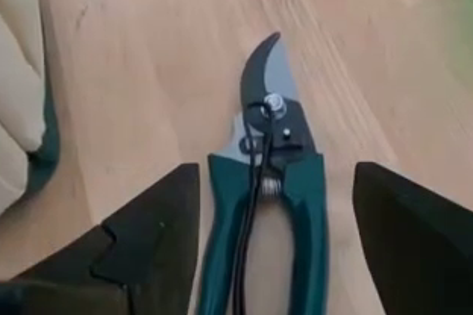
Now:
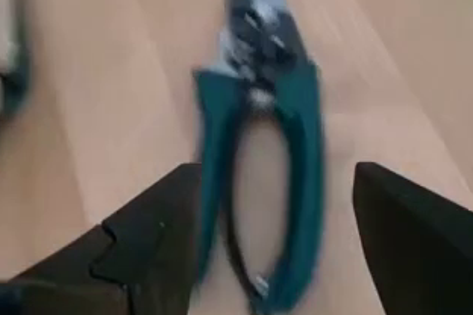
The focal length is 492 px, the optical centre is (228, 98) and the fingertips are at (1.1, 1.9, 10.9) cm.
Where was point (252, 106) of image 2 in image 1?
[261, 192]
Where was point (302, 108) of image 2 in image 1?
[308, 195]
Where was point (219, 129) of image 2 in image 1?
[229, 213]
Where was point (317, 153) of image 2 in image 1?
[322, 240]
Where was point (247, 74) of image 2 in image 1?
[257, 161]
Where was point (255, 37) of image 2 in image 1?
[265, 124]
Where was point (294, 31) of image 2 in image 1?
[302, 119]
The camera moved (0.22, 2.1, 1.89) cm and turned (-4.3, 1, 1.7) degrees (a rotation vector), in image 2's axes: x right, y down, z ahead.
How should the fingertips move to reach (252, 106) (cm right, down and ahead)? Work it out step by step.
In image 1: (261, 192)
Lens distortion: small
Corrected for the turn = (261, 192) rotated by (4.3, -1, -1.7) degrees = (254, 153)
Parallax in y = 153 - 106 = 47 px
Pixels from centre = 153 - 98 = 55 px
Depth = (focal length * move down - pixels from centre * move ahead) / parallax = (492 * 2.1 - 55 * 1.89) / 47 = (1033.2 - 103.95) / 47 = 929.25 / 47 = 19.8 cm
Right of the camera = (x - centre x) * depth / focal length = (252 - 228) * 19.8 / 492 = 1.0 cm
Down from the camera = (y - centre y) * depth / focal length = (106 - 98) * 19.8 / 492 = 0.3 cm
Offset = (right, down, depth) - fingertips = (1.0, 0.3, 19.8) - (1.1, 1.9, 10.9) = (-0.1, -1.6, 8.9) cm
Would the fingertips close on that exact spot? no
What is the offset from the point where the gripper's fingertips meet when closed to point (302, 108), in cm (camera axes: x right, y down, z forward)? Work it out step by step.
In image 1: (308, 195)
Lens distortion: small
Corrected for the turn = (308, 195) rotated by (4.3, -1, -1.7) degrees = (301, 155)
Parallax in y = 155 - 108 = 47 px
Pixels from centre = 155 - 98 = 57 px
Depth = (focal length * move down - pixels from centre * move ahead) / parallax = (492 * 2.1 - 57 * 1.89) / 47 = (1033.2 - 107.73) / 47 = 925.47 / 47 = 19.7 cm
Right of the camera = (x - centre x) * depth / focal length = (302 - 228) * 19.7 / 492 = 3.0 cm
Down from the camera = (y - centre y) * depth / focal length = (108 - 98) * 19.7 / 492 = 0.4 cm
Offset = (right, down, depth) - fingertips = (3.0, 0.4, 19.7) - (1.1, 1.9, 10.9) = (1.9, -1.5, 8.8) cm
Would the fingertips close on that exact spot? no
